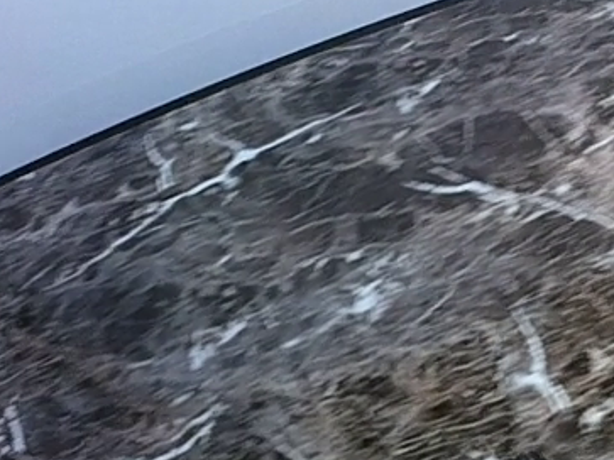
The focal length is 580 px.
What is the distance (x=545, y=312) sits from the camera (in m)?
0.342

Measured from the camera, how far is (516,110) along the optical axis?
0.429m

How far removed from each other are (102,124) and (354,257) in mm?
297

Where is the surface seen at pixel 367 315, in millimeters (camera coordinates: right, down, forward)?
(39, 54, 367)

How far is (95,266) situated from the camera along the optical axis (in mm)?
430

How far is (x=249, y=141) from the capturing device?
18.36 inches

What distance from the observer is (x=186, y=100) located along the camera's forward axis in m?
0.510

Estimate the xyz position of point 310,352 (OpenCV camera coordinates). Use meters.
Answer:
(0.003, 0.077, 0.361)

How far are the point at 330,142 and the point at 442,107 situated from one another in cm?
9.4

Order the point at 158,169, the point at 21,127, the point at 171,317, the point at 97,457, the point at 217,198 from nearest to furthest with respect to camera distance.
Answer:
the point at 97,457 → the point at 171,317 → the point at 217,198 → the point at 158,169 → the point at 21,127

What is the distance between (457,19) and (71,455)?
479 mm

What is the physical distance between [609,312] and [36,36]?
48.7 cm

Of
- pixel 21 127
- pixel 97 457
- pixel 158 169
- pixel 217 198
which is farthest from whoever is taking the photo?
pixel 21 127

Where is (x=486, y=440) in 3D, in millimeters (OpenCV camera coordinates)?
(104, 121, 309)

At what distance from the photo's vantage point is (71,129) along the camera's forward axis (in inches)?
20.77

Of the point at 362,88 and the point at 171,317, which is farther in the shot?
the point at 362,88

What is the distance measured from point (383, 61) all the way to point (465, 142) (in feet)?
0.376

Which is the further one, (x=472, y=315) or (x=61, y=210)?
(x=61, y=210)

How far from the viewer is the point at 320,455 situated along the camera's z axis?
1.066 feet

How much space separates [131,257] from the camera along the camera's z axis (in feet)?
1.403

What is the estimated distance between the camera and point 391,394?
0.337 metres

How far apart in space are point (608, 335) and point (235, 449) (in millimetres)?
238

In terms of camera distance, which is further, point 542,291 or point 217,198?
point 217,198
